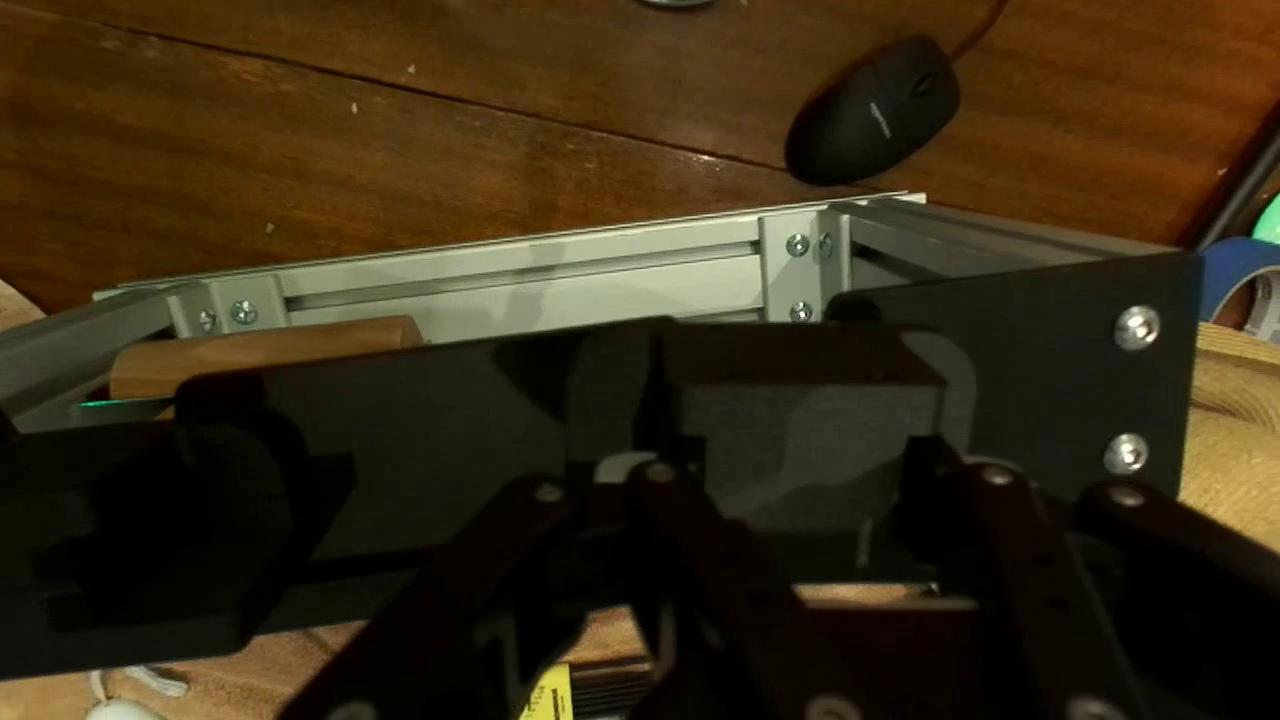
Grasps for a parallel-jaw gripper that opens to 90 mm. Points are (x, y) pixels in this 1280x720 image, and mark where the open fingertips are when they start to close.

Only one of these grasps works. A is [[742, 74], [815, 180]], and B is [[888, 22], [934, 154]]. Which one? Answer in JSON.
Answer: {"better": "B", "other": "finger_hits_object"}

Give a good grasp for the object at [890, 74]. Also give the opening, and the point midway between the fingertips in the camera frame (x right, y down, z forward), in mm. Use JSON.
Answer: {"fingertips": [[836, 58], [898, 174]], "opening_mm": 81, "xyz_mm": [136, -149, 448]}

